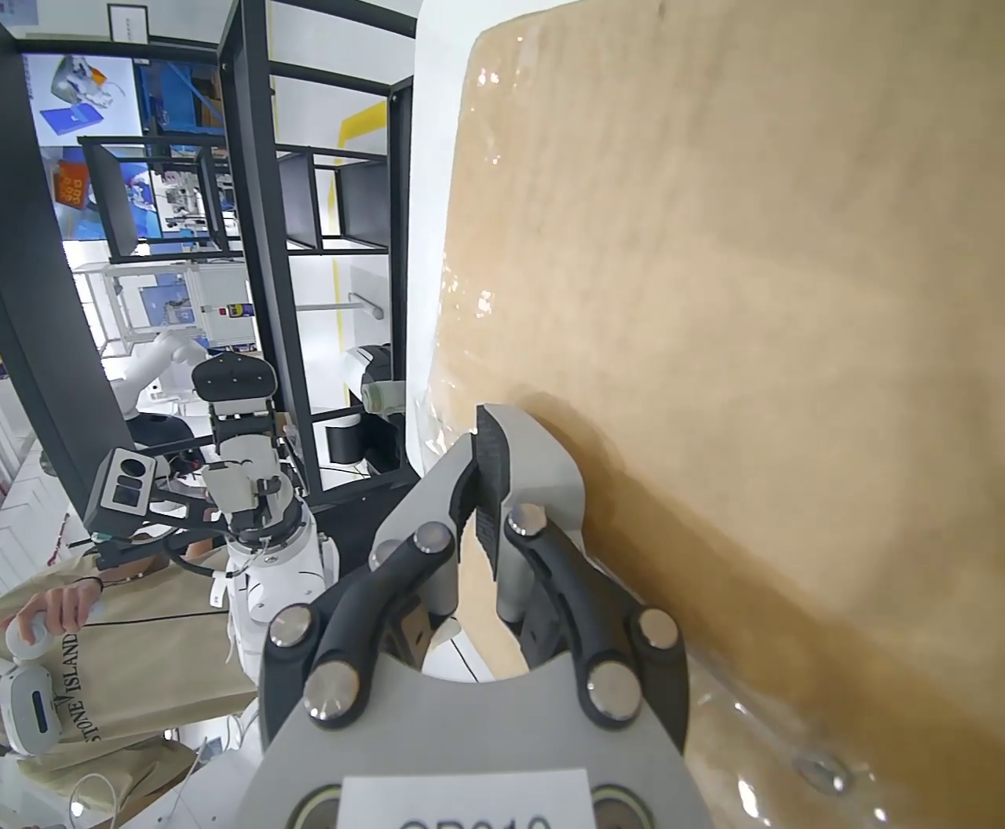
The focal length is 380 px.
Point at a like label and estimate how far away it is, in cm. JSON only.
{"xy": [467, 801], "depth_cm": 5.3}
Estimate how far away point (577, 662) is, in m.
0.06
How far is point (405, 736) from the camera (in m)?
0.06
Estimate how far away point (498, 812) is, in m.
0.05
